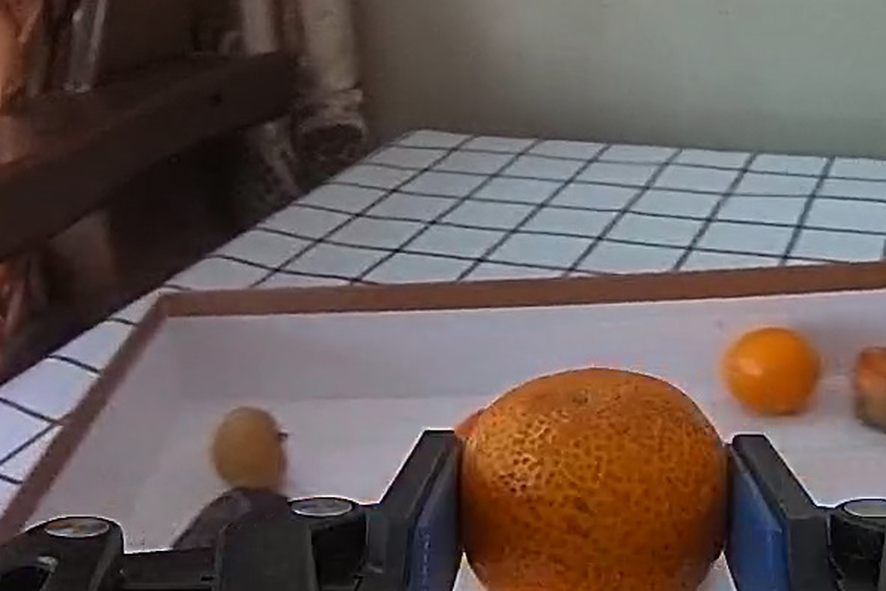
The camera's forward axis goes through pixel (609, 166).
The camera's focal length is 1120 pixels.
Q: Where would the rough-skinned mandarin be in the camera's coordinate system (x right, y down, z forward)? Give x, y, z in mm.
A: (-1, 36, 128)
